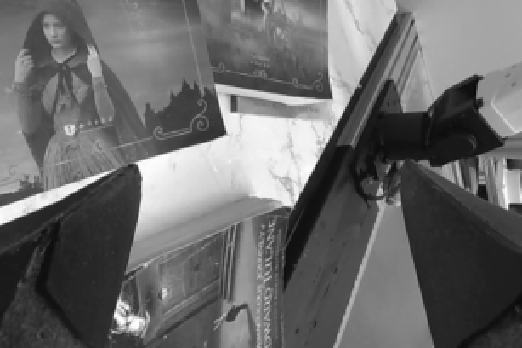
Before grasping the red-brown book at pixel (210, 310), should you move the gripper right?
No.
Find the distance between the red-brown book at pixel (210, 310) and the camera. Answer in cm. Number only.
27.3
